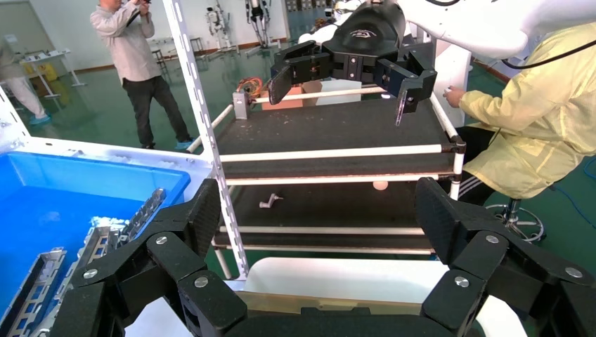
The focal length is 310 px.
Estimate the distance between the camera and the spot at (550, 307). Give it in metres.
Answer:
roughly 0.09 m
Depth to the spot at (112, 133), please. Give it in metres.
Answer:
roughly 3.72 m
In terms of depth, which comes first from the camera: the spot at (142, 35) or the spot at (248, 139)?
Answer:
the spot at (248, 139)
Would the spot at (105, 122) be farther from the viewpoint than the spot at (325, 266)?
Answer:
yep
